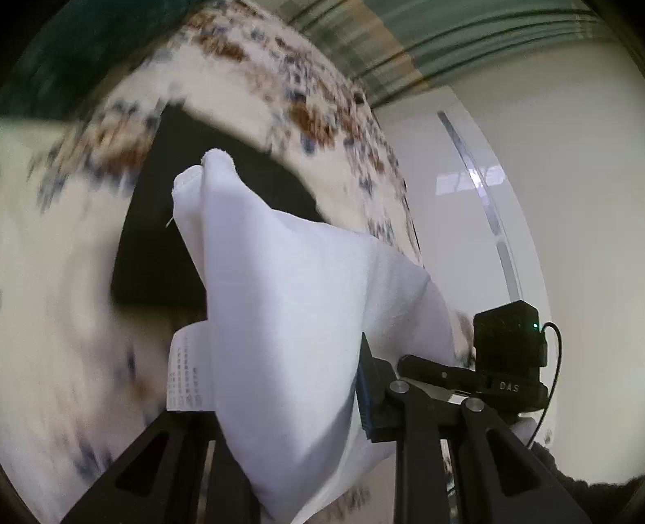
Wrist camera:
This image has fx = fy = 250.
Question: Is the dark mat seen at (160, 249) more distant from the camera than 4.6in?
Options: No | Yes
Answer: Yes

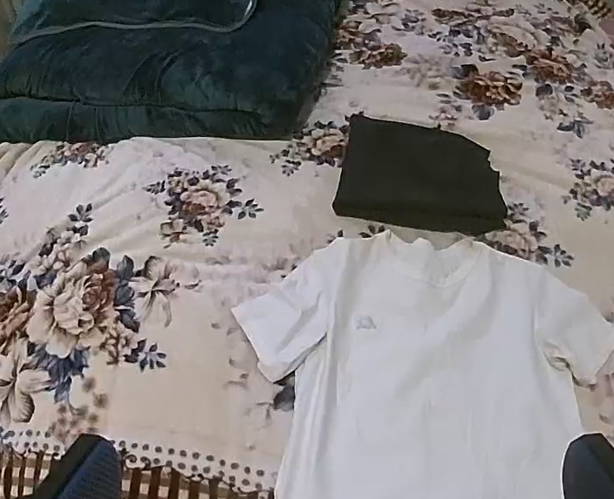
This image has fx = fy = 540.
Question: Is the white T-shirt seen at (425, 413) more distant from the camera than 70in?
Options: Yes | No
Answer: No

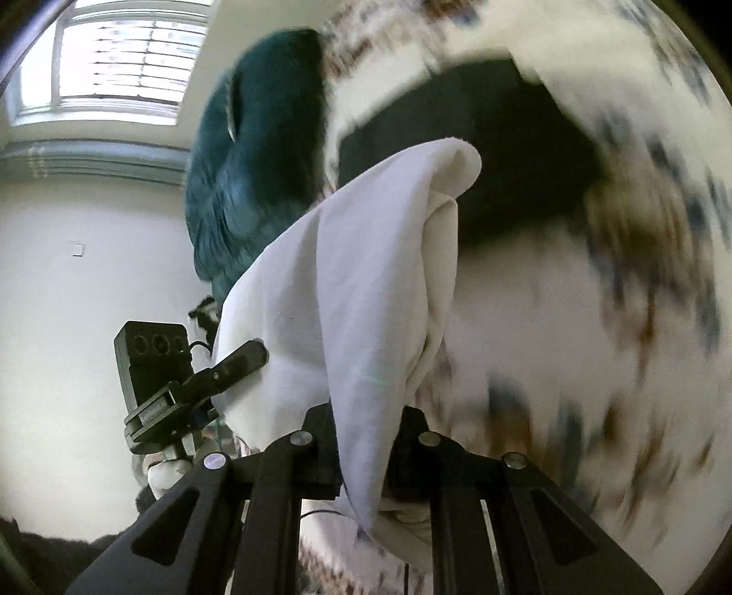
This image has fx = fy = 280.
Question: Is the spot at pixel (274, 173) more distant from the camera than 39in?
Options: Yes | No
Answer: No

